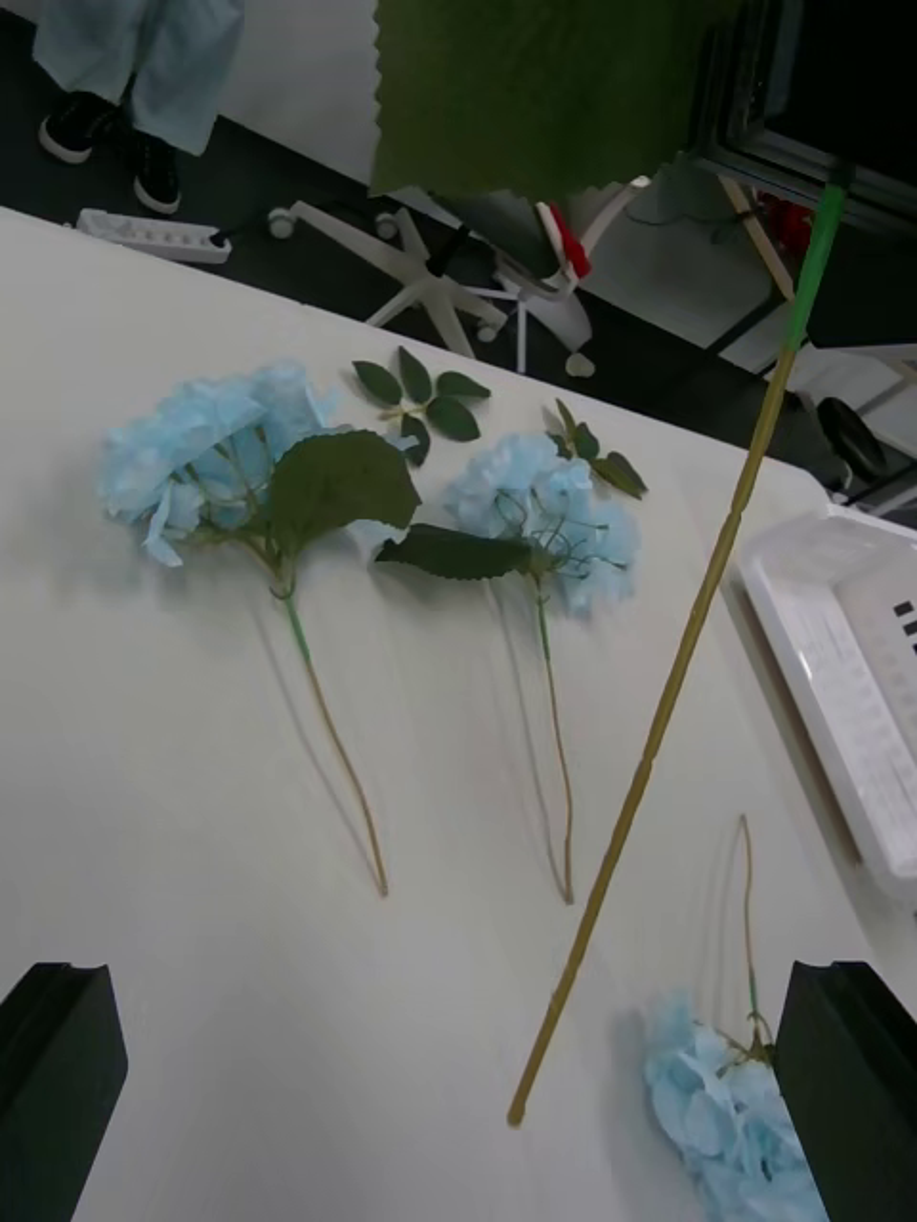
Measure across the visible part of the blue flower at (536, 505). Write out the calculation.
Physical size ~ 14.3 cm
Edges: (473, 458), (630, 574)
Size in pixels = sqrt((630 - 473)**2 + (574 - 458)**2) = 195 px
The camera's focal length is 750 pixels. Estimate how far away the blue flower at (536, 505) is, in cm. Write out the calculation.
Depth = focal length * physical size / size in pixels = 750 * 14.3 / 195 = 55.0 cm
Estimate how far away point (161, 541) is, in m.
0.363
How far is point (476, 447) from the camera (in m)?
0.623
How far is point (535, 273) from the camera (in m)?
1.623
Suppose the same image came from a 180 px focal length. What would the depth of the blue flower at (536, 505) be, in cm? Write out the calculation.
Depth = focal length * physical size / size in pixels = 180 * 14.3 / 195 = 13.2 cm
